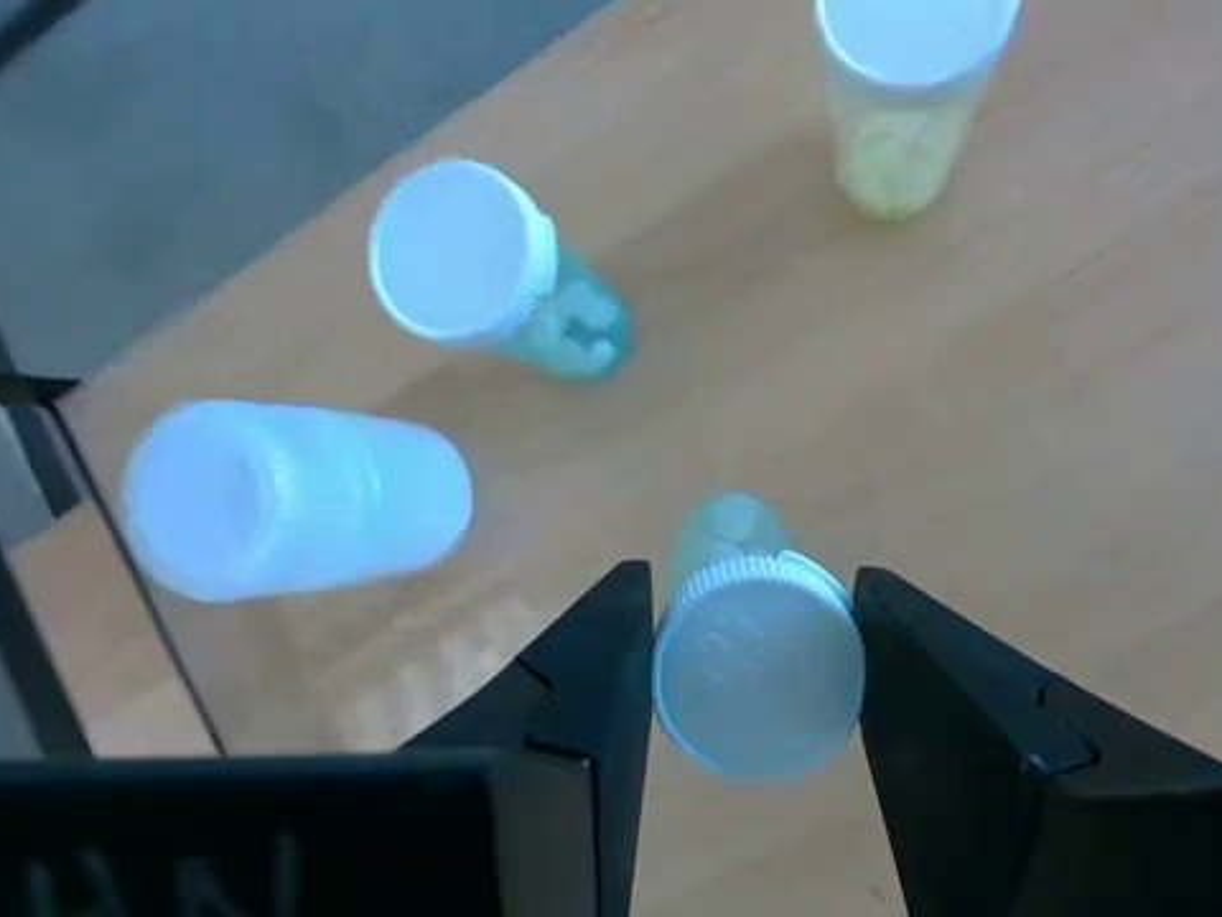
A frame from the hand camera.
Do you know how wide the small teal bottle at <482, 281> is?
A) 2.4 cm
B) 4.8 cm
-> A
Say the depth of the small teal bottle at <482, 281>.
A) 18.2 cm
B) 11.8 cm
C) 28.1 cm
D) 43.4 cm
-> B
